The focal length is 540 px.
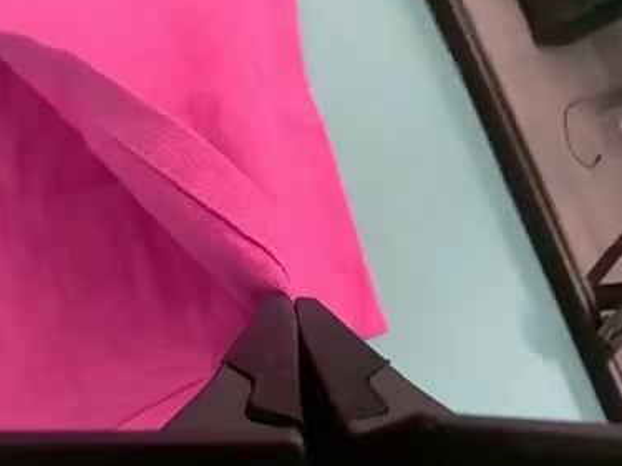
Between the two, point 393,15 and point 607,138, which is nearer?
point 393,15

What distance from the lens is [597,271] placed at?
2.203m

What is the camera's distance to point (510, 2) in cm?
229.6

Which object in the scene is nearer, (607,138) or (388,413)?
(388,413)

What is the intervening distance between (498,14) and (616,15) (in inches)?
18.39

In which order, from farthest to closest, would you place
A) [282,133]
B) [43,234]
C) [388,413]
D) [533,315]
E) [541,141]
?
[541,141] > [533,315] > [282,133] > [43,234] > [388,413]

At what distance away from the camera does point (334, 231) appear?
11.78 inches

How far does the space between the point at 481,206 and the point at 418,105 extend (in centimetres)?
8.5

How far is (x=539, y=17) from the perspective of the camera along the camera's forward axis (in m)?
2.319

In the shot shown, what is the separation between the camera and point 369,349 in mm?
82

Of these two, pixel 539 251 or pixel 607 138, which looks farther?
pixel 607 138

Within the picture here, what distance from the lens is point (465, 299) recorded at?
36.4 centimetres

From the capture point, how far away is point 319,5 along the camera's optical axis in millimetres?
344

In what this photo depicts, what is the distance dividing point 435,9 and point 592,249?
2.058 meters

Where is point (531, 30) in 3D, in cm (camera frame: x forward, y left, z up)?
(235.1, -89.6, 83.8)

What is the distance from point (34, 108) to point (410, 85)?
0.263 m

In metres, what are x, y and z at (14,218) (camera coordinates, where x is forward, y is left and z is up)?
(0.188, 0.112, 0.006)

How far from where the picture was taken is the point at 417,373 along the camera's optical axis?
0.317 metres

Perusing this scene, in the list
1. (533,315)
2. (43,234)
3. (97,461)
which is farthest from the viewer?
(533,315)

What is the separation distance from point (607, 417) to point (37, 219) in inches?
16.74

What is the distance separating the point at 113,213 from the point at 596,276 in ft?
7.506

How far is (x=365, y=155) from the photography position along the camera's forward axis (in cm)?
33.7

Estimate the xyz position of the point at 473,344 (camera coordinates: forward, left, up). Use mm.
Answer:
(357, -101, -70)
